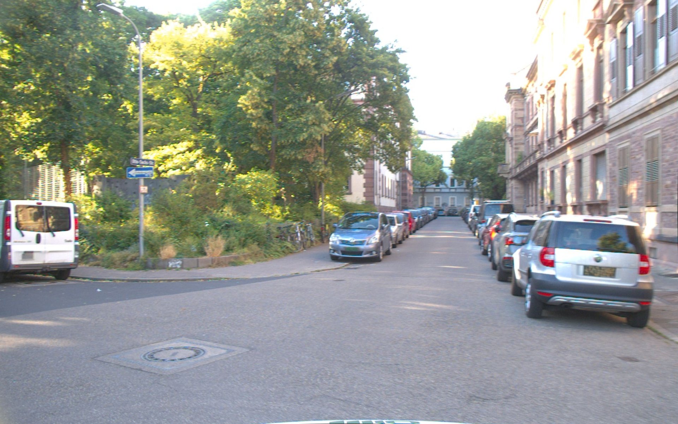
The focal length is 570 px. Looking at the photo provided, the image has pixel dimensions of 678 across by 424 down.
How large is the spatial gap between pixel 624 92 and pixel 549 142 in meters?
13.6

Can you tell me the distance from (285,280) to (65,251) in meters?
5.60

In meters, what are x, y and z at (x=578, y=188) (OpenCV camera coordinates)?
(12.43, -1.01, 30.26)

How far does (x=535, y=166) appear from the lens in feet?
136

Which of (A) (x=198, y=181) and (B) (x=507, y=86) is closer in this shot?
(A) (x=198, y=181)

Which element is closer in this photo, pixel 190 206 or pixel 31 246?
pixel 31 246

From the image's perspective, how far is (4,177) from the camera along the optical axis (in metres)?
24.7

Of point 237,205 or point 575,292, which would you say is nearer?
point 575,292

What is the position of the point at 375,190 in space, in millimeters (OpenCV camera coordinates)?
(2954, -1693, 54843)

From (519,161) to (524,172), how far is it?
636 centimetres

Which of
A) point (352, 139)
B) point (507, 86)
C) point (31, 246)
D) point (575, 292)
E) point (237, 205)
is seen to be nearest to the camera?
point (575, 292)

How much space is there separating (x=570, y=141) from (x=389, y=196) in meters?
34.7

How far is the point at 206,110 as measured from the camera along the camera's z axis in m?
49.9

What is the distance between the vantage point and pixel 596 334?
317 inches

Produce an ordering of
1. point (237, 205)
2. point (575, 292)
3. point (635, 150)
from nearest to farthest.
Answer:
point (575, 292) < point (635, 150) < point (237, 205)

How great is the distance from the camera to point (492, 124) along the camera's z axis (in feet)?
226

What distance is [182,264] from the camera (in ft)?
53.6

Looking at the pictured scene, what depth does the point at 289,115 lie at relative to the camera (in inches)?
978

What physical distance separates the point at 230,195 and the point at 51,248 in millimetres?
9466

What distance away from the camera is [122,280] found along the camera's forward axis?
1471 cm

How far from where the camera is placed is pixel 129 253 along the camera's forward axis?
17.3m

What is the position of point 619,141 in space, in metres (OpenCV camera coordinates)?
(9.94, -2.32, 20.62)

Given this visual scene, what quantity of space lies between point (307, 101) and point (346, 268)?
14.0m
